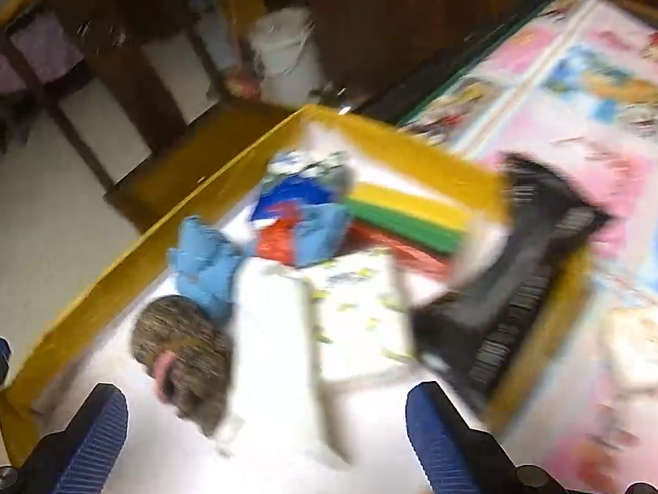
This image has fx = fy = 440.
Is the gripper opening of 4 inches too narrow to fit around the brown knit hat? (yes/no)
No.
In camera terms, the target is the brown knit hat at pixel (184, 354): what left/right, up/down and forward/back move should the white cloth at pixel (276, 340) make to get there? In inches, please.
1.9 to the left, 0.4 down, 0.3 forward
